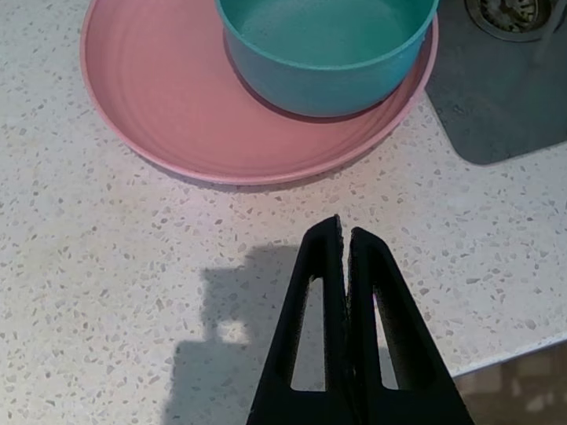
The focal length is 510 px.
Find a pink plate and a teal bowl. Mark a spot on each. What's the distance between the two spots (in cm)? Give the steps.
Pink plate: at (179, 107), depth ≈ 28.8 cm
Teal bowl: at (325, 27), depth ≈ 30.3 cm
Gap across the image ≈ 9.9 cm
Depth gap = 30.3 − 28.8 = 1.5 cm
Straight-line distance = √(gap across the image² + depth gap²) = √(9.9² + 1.5²) = 10.0 cm
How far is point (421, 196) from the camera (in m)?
0.266
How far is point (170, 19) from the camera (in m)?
0.304
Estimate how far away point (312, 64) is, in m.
0.293
